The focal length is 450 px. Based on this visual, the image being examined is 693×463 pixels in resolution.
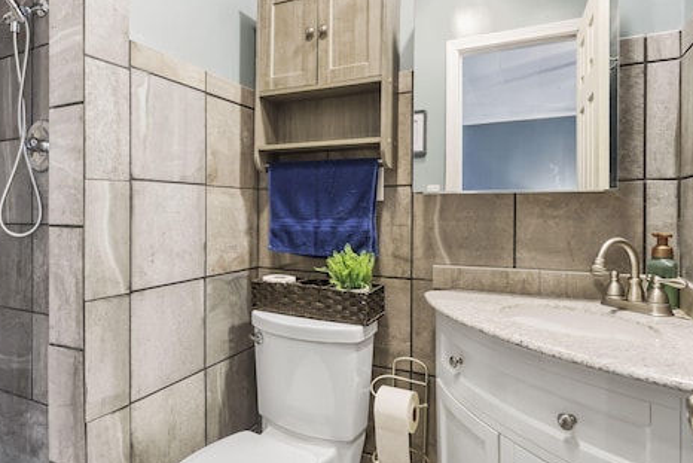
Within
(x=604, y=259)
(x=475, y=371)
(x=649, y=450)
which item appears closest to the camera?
(x=649, y=450)

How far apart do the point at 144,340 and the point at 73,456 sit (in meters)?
0.32

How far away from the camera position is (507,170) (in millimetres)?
1471

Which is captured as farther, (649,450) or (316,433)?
(316,433)

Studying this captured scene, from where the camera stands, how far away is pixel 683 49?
1311 millimetres

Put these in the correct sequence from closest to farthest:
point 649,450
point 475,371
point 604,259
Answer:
point 649,450 < point 475,371 < point 604,259

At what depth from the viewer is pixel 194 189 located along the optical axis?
1452 mm

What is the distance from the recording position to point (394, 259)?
164cm

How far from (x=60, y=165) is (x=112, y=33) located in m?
0.38

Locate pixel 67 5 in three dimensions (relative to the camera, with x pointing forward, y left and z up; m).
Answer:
(1.06, 0.71, 0.57)

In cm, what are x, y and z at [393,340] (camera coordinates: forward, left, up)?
(165, -16, -39)

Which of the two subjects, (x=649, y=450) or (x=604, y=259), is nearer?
(x=649, y=450)

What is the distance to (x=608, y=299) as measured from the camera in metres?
1.33

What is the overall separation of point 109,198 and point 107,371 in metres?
0.45

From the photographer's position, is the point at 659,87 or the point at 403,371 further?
the point at 403,371

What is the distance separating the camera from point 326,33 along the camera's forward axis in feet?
5.11

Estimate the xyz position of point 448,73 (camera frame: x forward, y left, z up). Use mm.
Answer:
(1544, -336, 531)

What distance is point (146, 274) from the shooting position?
1261 mm

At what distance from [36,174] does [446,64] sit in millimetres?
1491

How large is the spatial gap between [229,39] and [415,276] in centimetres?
112

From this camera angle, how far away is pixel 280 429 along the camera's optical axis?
5.08 feet

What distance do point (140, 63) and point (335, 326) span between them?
0.98 m

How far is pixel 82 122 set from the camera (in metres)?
1.06
